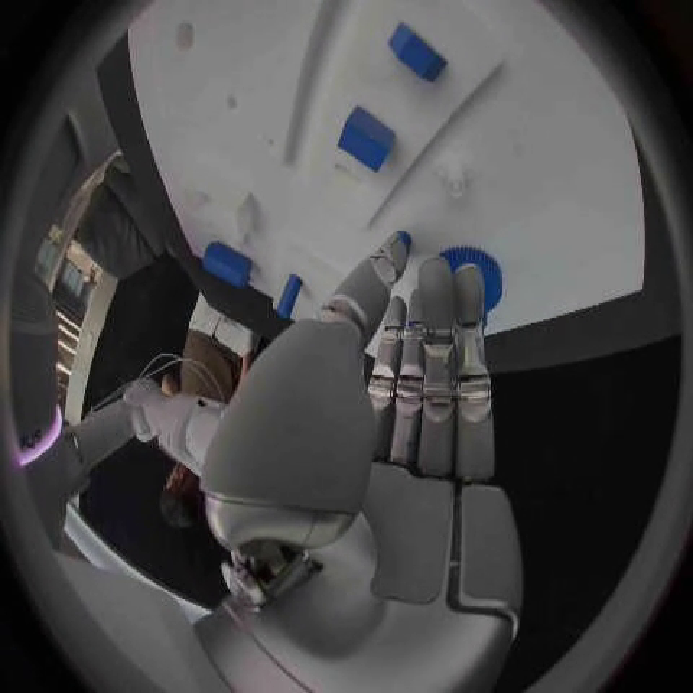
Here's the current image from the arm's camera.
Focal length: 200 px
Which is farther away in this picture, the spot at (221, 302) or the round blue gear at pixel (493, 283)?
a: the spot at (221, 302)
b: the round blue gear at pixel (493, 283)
a
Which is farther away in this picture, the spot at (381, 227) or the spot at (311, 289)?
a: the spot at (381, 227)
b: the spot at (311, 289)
b
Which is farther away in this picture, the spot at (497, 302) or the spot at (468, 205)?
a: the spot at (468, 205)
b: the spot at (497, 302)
b
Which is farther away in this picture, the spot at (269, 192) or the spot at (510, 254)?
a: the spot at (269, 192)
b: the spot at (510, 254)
a
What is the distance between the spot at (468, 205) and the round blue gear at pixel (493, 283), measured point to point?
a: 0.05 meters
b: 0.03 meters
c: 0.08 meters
a
